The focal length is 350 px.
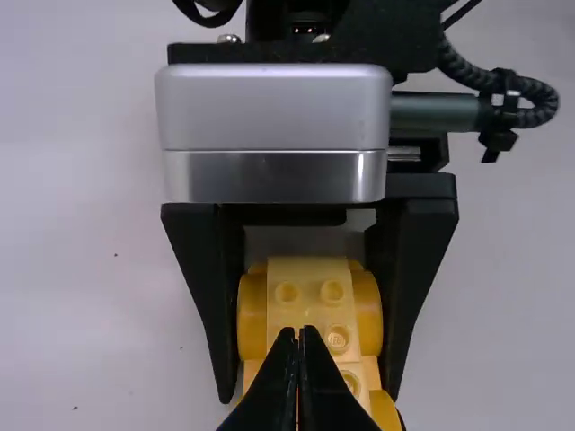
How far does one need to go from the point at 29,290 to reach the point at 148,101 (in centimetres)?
14.2

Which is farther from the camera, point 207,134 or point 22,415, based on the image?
point 22,415

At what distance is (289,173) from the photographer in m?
0.064

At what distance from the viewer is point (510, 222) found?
191mm

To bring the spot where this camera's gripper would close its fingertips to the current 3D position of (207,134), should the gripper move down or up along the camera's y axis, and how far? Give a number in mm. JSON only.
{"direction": "up", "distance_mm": 50}

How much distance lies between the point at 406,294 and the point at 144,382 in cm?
11.6

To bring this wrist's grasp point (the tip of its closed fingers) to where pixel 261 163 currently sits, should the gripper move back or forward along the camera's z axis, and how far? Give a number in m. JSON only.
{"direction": "back", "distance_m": 0.030}

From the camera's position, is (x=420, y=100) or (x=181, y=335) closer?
(x=420, y=100)

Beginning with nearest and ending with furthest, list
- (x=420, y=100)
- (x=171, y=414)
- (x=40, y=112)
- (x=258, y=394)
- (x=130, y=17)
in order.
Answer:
1. (x=258, y=394)
2. (x=420, y=100)
3. (x=171, y=414)
4. (x=40, y=112)
5. (x=130, y=17)

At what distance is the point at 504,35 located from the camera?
28.6 cm

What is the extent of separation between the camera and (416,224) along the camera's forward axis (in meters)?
0.117

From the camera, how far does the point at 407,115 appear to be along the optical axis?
0.278 feet

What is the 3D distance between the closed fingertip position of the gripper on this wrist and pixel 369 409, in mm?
41

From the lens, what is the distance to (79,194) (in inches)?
7.99

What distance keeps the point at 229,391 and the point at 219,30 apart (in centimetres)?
27.6

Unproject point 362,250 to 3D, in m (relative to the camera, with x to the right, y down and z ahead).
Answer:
(0.035, 0.017, 0.183)

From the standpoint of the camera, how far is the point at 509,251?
0.182 m

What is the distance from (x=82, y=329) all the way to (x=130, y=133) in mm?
127

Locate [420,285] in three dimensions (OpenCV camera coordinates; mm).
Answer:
(44, 23, 124)

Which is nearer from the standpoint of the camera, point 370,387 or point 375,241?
point 370,387

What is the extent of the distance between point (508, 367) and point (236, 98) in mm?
162

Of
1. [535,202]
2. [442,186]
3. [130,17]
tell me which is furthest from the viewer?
[130,17]

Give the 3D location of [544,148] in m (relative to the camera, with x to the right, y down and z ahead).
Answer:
(0.158, -0.045, 0.220)

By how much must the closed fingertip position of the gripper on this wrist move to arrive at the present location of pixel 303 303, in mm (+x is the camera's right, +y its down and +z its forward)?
(2, -4, 32)

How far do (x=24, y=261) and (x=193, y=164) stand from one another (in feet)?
0.554

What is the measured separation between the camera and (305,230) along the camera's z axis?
189mm

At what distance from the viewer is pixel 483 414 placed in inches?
5.61
